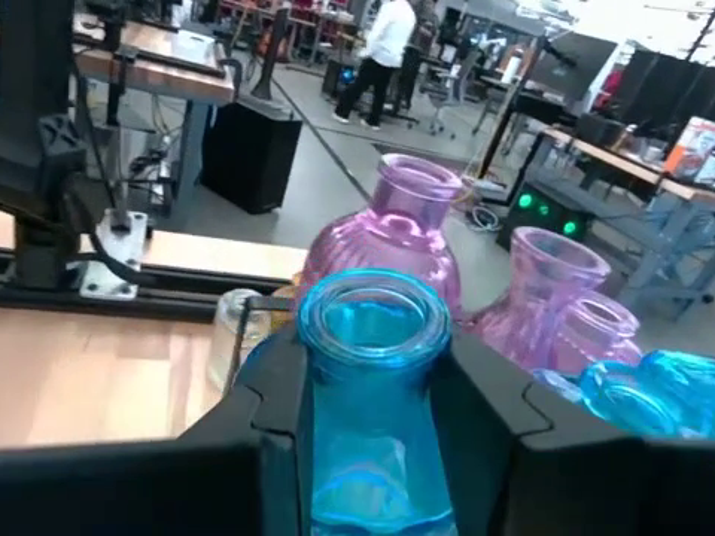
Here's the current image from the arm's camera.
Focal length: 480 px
Prompt: I'd like to know the distance between the spot at pixel (x=465, y=155) and the teal vase at (x=362, y=390).
Response: About 510.1 centimeters

Prompt: The spot at pixel (x=161, y=428) — depth?
Response: About 36.4 centimeters

Prompt: distance camera the teal vase at (x=362, y=390)
Response: About 9.3 centimeters

